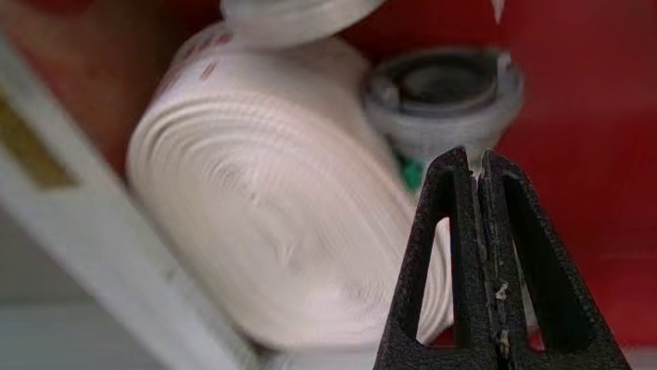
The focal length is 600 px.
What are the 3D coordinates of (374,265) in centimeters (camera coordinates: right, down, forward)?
(3.7, 6.1, 45.9)

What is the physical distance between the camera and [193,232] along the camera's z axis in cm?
46.0

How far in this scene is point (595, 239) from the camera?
542 millimetres

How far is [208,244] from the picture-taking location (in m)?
0.467

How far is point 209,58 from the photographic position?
403mm

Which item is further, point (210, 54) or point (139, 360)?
point (139, 360)

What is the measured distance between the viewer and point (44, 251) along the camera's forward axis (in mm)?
476

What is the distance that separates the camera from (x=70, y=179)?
39.4 centimetres

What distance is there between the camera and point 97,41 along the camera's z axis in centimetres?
42.9

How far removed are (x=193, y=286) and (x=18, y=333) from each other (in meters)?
0.208

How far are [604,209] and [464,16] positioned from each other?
0.227 metres

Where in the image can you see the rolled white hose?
(273, 195)

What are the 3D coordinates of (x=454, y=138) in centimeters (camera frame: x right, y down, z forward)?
(8.0, -2.9, 37.2)

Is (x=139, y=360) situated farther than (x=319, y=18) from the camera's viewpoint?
Yes

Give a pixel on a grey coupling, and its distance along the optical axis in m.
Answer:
(443, 94), 0.390 m

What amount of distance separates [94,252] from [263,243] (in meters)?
0.115

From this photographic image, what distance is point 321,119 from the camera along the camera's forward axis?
37.5 cm

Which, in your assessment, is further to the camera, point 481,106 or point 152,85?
point 152,85

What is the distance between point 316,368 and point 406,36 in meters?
0.284
